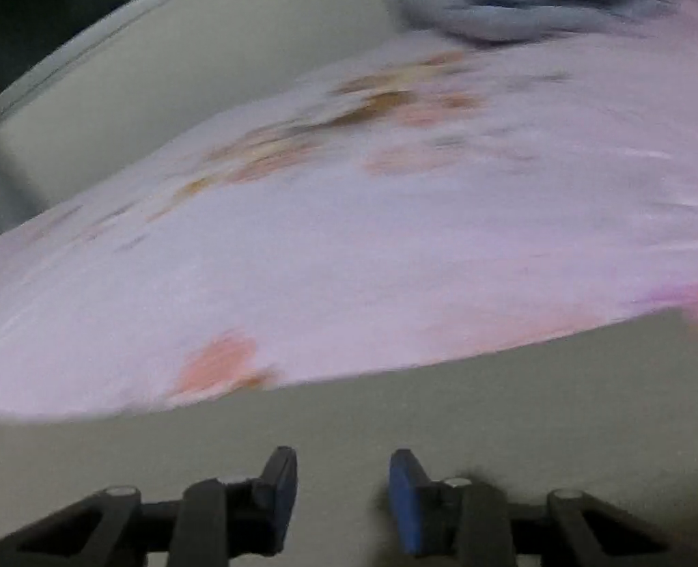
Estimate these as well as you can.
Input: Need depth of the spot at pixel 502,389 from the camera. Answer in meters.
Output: Approximately 0.212 m.
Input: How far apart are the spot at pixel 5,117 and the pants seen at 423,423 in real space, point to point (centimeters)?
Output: Looks like 209.5 cm.
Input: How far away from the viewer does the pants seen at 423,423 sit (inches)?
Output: 8.4 in.
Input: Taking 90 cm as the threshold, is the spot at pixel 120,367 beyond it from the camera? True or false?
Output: False
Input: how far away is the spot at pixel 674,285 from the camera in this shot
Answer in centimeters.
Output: The spot at pixel 674,285 sits about 22.2 cm away.
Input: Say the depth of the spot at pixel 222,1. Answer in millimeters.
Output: The camera is 1538 mm from the spot at pixel 222,1.
